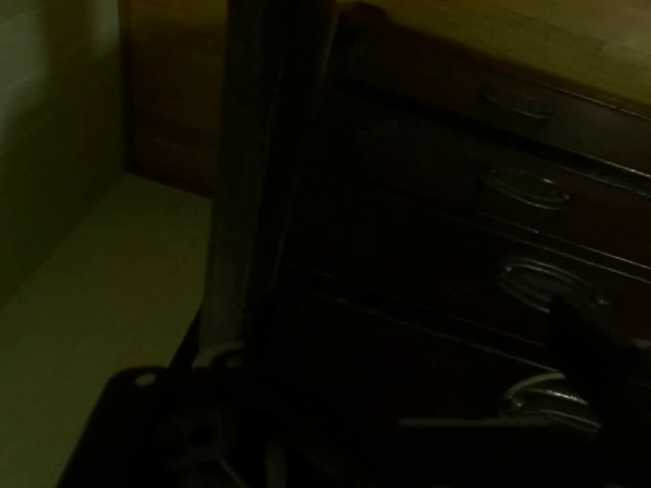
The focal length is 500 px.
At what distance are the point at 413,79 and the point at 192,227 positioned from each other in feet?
2.228

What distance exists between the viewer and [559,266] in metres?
0.436

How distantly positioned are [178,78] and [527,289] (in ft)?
2.818

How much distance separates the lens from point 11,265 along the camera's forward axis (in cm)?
87.8

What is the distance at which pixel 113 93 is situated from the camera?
1.019 meters

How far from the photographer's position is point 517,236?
453 mm

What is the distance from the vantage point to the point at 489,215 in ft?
1.528

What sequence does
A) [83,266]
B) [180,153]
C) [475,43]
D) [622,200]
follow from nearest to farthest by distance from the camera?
[622,200] → [475,43] → [83,266] → [180,153]

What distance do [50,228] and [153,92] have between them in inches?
13.64

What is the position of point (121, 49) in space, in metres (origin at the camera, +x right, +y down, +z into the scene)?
(-0.406, -0.389, 0.992)

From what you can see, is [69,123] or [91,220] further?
[91,220]

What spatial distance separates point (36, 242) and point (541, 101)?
0.890 meters

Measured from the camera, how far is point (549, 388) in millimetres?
301

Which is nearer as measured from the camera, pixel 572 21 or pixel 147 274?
pixel 572 21

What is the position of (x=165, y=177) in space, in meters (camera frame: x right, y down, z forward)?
(-0.384, -0.159, 1.194)

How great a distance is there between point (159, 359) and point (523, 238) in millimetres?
691

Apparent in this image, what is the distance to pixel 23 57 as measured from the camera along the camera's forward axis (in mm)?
747

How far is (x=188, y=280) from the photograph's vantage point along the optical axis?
1.040 m

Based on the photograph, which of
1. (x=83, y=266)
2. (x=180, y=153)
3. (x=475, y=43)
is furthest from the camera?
(x=180, y=153)

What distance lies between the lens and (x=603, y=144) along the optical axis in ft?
2.065

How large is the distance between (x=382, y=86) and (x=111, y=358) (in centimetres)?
65.8

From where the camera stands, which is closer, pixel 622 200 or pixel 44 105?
pixel 622 200

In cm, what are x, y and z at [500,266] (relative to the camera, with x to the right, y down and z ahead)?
(14.4, 1.9, 41.1)
